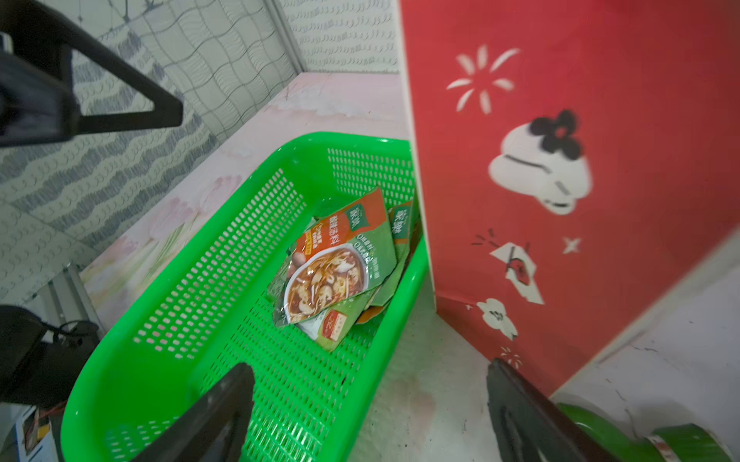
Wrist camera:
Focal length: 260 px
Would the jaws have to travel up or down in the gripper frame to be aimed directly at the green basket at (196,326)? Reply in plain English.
In the end effector's frame, the vertical direction toward the green basket at (196,326) is down.

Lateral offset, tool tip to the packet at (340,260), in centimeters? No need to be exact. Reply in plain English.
The off-center distance of the packet at (340,260) from the gripper centerline is 3 cm to the left.

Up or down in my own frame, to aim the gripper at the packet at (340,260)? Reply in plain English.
In the gripper's frame, the vertical direction toward the packet at (340,260) is down.

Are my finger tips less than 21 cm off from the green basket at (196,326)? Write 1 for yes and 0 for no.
0

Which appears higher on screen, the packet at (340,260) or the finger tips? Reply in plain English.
In the camera image, the packet at (340,260) appears higher than the finger tips.

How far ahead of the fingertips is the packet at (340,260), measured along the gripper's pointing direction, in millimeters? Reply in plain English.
The forward offset of the packet at (340,260) from the gripper's fingertips along the gripper's axis is 167 mm.

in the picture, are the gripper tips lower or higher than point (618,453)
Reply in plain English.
In the picture, the gripper tips appear higher than point (618,453).

